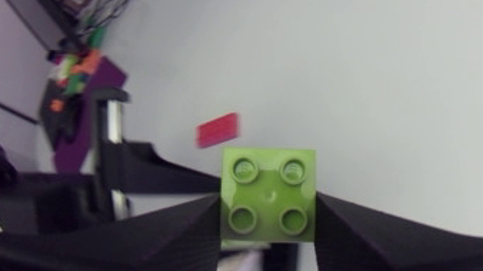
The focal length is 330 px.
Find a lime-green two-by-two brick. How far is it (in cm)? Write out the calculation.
Location: (266, 174)
Edge pixels: (267, 241), (269, 150)
Apparent span = √((269 − 267)² + (241 − 150)²) = 91 px
True span ≈ 3.1 cm
Depth = focal length × true span ÷ apparent span = 330 × 3.1 ÷ 91 = 11.2 cm
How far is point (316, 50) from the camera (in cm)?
37.4
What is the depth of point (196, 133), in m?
0.439
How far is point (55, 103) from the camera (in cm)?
82.1
